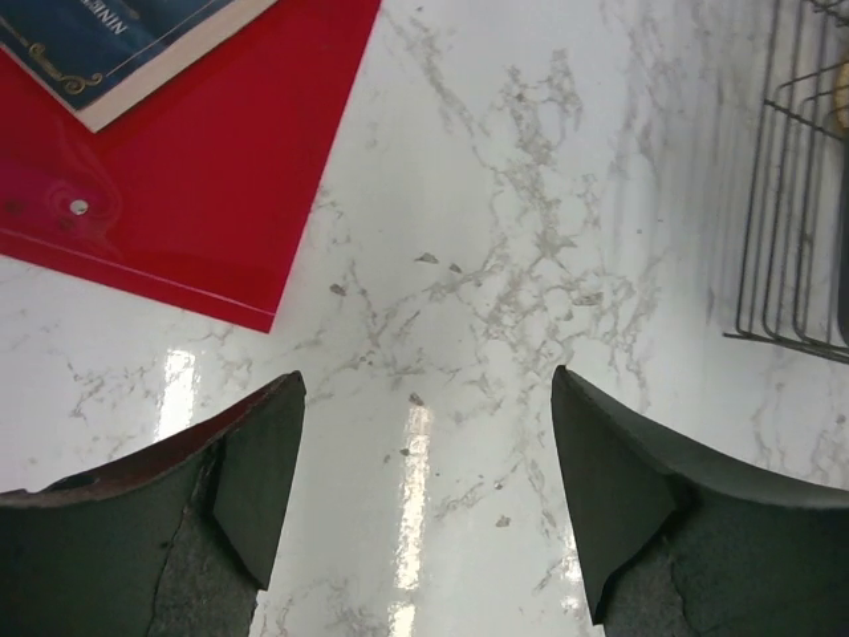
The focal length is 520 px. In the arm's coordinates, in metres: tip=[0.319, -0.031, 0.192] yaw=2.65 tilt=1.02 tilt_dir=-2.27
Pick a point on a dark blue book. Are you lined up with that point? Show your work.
Dark blue book: pixel (101, 53)
Where the gripper would land if it went straight down: (337, 382)
Error right in the picture ≈ -0.130 m
Error up in the picture ≈ 0.170 m
Picture right, in the arm's axes = (cos(yaw), sin(yaw)) = (cos(2.65), sin(2.65)) = (-0.882, 0.472)
Picture up, in the arm's axes = (-sin(yaw), cos(yaw)) = (-0.472, -0.882)
Move = error right * picture right + error up * picture up = -0.130 * (-0.882, 0.472) + 0.170 * (-0.472, -0.882) = (0.034, -0.211) m
New position = tip + move = (0.319, -0.031) + (0.034, -0.211) = (0.353, -0.242) m
Distance to move = sqrt(0.034^2 + (-0.211)^2) = 0.214 m
Lined up (within 0.02 m)? 0.214 >= 0.02, so no
